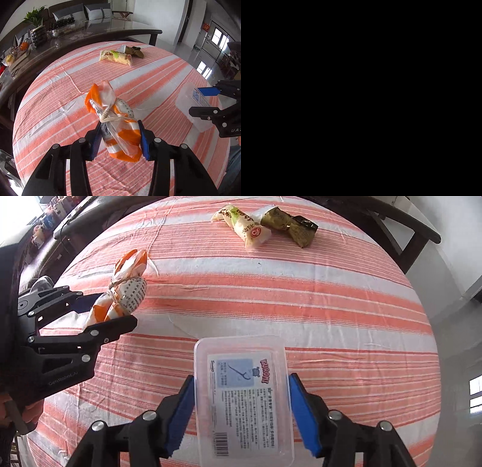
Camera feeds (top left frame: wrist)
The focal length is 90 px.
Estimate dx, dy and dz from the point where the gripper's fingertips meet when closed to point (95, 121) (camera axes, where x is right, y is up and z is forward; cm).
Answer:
(-4.0, 0.2, 1.2)

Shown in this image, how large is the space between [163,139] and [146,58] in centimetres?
24.2

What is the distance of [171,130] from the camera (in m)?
0.14

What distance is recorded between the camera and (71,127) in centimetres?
13.2

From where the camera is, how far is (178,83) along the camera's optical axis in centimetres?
21.2

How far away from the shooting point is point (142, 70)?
0.745 feet

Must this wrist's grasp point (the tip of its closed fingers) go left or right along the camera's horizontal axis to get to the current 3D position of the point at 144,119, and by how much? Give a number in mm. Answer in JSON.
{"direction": "right", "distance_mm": 40}

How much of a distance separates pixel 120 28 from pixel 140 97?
1.475ft

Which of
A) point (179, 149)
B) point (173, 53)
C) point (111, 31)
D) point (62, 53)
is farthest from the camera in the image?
point (173, 53)

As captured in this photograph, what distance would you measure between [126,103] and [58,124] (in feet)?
0.40

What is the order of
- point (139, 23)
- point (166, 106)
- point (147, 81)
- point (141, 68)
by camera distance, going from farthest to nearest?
point (139, 23)
point (141, 68)
point (147, 81)
point (166, 106)

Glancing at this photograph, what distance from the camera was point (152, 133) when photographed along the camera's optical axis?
0.09m

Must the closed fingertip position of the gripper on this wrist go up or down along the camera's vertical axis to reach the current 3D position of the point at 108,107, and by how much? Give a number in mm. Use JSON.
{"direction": "up", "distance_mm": 27}

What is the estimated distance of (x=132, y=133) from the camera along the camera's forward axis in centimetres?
9.4

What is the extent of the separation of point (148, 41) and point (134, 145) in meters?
0.92

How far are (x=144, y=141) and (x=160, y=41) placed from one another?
8.032ft

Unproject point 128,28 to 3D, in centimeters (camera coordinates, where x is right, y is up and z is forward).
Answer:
(5.0, 43.7, 42.7)

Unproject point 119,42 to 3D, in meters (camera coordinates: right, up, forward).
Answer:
(-0.005, 0.244, 0.333)

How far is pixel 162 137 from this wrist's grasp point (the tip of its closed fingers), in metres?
0.07

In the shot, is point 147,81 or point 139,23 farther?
point 139,23

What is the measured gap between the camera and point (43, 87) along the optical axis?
6.88 inches

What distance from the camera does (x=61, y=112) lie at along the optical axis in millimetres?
144

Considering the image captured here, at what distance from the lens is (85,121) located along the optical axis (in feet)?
0.46

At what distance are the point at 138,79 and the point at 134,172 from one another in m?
0.18

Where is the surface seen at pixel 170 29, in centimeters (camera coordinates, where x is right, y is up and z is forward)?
(123.8, 173.9, 150.5)

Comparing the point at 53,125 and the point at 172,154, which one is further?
the point at 53,125

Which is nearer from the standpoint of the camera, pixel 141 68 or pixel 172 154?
pixel 172 154
